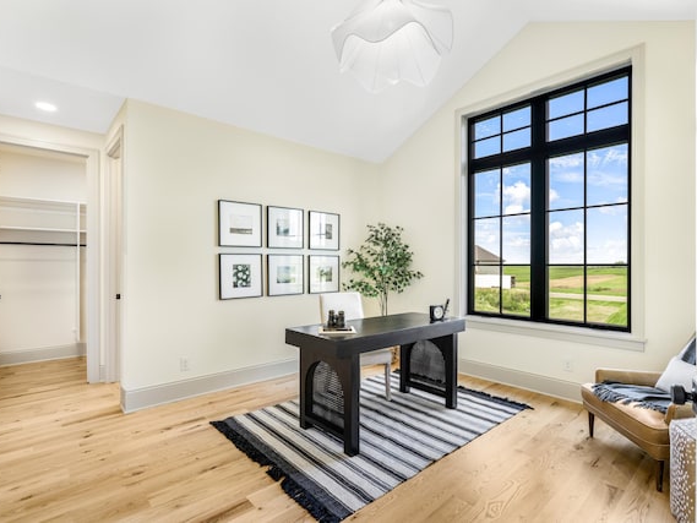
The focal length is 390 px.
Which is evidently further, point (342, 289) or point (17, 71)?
point (342, 289)

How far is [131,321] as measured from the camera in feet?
11.1

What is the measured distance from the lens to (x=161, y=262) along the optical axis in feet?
11.6

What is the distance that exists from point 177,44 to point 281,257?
2163 mm

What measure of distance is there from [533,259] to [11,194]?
5936 mm

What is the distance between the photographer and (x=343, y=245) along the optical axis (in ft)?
16.2

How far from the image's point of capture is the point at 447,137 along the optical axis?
4.49m

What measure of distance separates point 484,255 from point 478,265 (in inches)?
5.1

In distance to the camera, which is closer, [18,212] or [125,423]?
[125,423]

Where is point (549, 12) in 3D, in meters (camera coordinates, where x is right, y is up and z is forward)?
(1.81, 2.23, 3.49)

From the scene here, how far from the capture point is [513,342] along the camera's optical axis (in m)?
3.92

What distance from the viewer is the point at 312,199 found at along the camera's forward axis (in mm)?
4624

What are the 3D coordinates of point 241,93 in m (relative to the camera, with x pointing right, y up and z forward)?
(-0.98, 1.55, 3.62)

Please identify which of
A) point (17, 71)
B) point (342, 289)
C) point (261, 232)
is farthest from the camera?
point (342, 289)

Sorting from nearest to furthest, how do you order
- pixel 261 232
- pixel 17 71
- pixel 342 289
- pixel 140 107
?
pixel 17 71
pixel 140 107
pixel 261 232
pixel 342 289

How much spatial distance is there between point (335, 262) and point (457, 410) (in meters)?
2.28

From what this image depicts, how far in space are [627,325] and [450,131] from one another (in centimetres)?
264

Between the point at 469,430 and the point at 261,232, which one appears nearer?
the point at 469,430

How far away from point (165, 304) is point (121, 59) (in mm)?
2002

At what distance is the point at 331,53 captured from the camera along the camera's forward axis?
11.4ft

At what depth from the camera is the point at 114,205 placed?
165 inches

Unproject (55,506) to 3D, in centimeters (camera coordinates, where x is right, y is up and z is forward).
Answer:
(-154, -129, 209)

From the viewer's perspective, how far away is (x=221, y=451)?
104 inches
